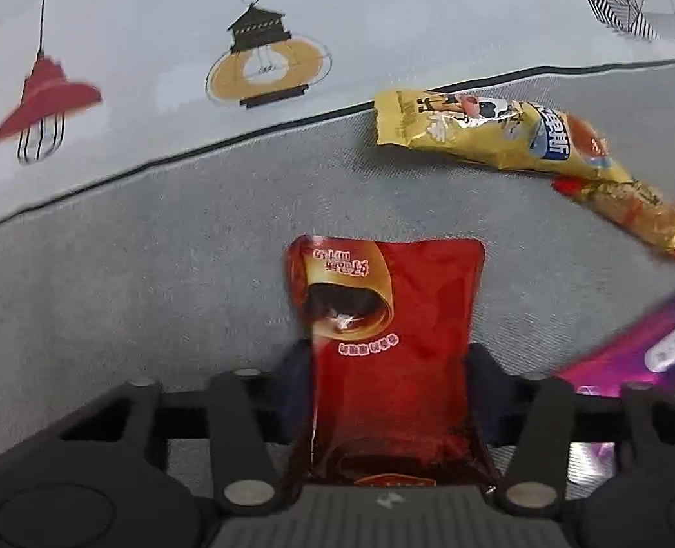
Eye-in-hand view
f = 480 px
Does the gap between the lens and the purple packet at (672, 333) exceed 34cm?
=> nope
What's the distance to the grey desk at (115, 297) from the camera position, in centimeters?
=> ~18.6cm
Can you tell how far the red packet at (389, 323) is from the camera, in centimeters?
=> ~15.0cm
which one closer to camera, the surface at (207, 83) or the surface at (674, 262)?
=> the surface at (674, 262)
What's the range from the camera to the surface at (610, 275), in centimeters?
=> ~17.9cm
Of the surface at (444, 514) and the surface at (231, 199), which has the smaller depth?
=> the surface at (444, 514)
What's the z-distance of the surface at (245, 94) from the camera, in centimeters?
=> ~23.0cm
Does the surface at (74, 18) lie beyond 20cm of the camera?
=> yep
